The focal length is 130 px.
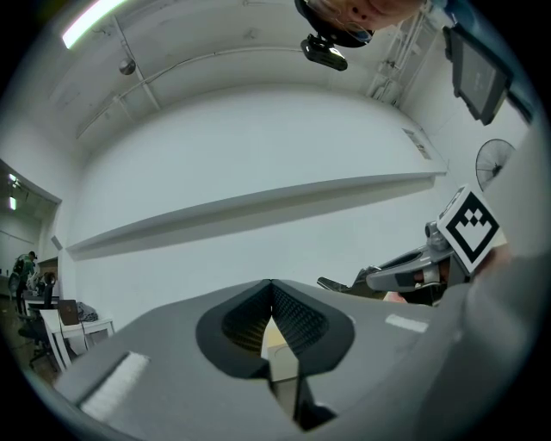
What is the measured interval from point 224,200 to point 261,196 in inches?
8.89

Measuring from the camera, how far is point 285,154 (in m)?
0.84

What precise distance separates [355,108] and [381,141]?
0.66m

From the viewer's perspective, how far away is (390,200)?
97.9 cm

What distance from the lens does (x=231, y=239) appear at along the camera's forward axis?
2.645ft

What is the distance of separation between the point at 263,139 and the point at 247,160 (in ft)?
0.78

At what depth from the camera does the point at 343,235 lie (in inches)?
33.36

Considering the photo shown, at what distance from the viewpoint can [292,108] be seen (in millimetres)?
1073

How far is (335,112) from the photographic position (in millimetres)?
1119

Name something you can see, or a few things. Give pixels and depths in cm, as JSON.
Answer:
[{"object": "wall", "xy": [259, 156], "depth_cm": 82.6}]

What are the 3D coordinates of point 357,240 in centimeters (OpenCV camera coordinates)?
(59.7, 15.7, 83.9)

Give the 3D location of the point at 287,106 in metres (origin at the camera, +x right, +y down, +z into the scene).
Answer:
(0.133, -1.158, 1.081)

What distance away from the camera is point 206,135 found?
0.89 metres

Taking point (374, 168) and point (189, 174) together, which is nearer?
point (189, 174)

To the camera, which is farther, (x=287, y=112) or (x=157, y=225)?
(x=287, y=112)

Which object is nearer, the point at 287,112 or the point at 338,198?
the point at 338,198

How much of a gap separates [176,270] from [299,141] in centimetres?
127.4

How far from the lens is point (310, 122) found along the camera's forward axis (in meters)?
1.00
